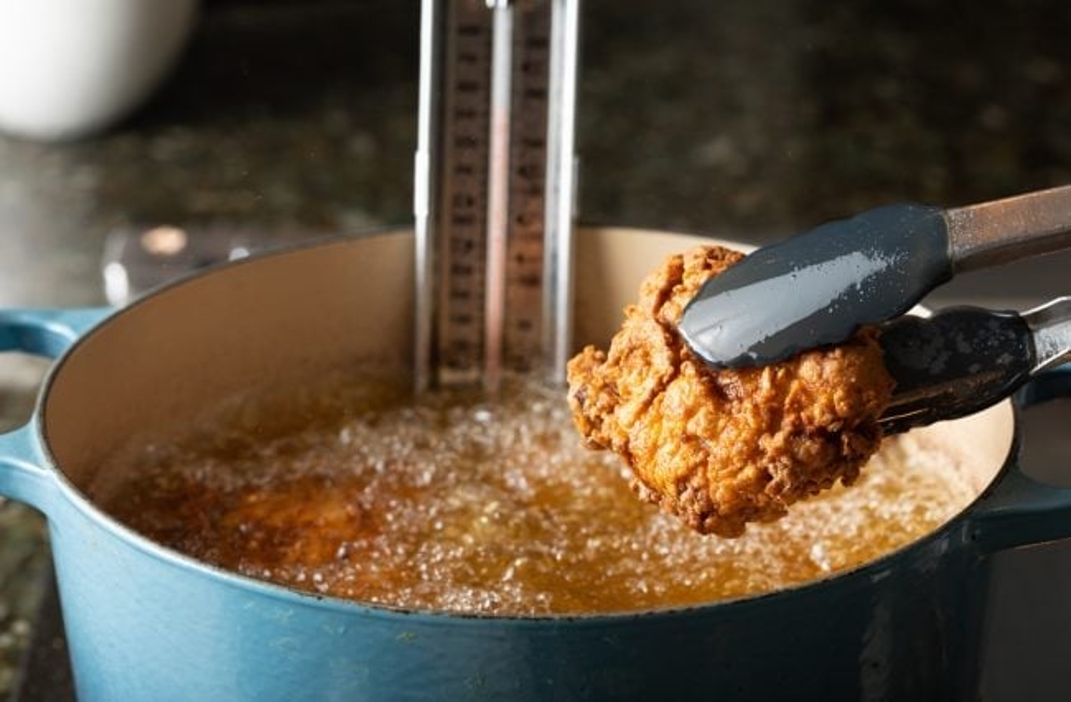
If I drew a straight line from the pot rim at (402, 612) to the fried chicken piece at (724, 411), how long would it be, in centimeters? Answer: Roughly 11.1 centimeters.
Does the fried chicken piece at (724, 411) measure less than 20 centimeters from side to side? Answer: Yes
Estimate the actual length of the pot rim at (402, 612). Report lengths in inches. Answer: I'd guess 9.5 inches.
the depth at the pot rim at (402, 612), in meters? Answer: 0.669 meters, roughly.
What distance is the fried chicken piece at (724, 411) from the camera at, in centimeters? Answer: It's about 72.0 centimeters away.
